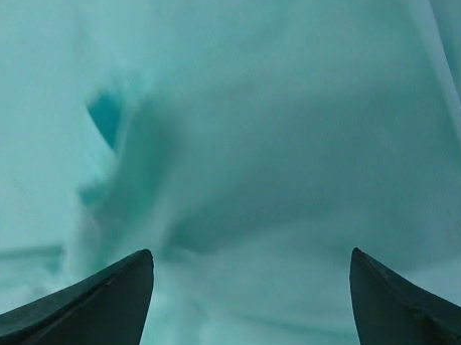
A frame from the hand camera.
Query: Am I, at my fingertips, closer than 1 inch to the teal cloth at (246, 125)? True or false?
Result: false
